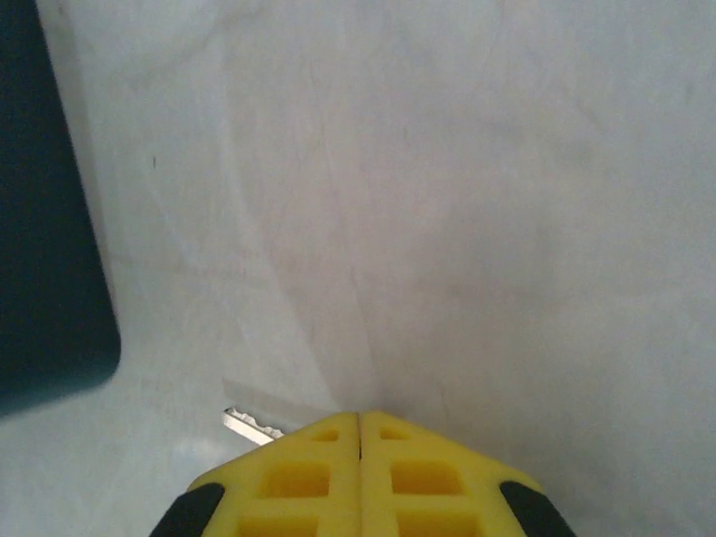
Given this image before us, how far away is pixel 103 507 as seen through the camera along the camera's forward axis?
0.391 ft

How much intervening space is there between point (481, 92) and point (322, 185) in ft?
0.127

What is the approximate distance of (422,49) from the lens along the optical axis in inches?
3.64

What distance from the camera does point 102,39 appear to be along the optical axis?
114mm

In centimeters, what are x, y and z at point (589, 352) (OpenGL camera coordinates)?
(4.7, -1.6, -8.6)

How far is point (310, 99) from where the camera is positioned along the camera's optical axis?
0.099m

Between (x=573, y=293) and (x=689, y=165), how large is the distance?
31mm

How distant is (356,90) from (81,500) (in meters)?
0.131

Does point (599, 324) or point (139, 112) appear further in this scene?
point (139, 112)

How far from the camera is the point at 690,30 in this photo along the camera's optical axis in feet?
0.262

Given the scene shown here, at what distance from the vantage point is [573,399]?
0.285 feet

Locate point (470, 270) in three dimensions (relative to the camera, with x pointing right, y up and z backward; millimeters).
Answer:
(24, 0, -91)

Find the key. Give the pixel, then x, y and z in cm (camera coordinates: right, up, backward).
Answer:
[251, 425], at (-2.5, -3.8, -10.6)

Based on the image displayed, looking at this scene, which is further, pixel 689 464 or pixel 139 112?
pixel 139 112

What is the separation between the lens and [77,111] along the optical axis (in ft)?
0.383

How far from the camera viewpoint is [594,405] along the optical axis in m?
0.086

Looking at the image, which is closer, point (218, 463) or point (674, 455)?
point (674, 455)

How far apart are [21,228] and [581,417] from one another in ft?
0.412
